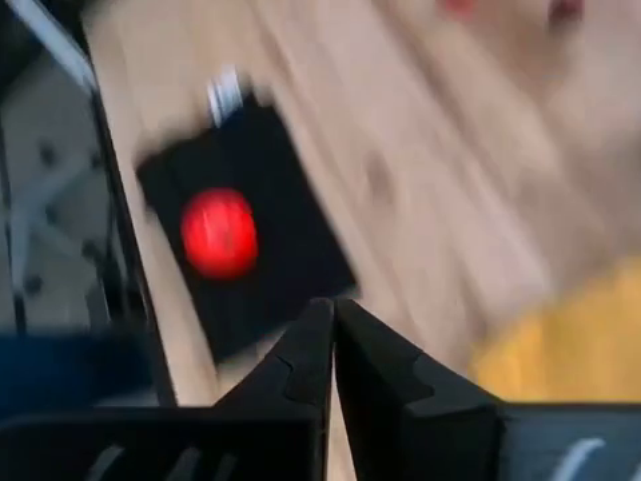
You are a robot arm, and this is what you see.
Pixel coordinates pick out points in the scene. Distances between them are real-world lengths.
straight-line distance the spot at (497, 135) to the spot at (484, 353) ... 150mm.
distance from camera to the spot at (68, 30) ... 562mm.
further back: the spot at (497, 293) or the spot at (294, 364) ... The spot at (497, 293).
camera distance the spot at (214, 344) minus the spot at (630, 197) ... 98mm.
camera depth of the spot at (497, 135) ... 311mm.
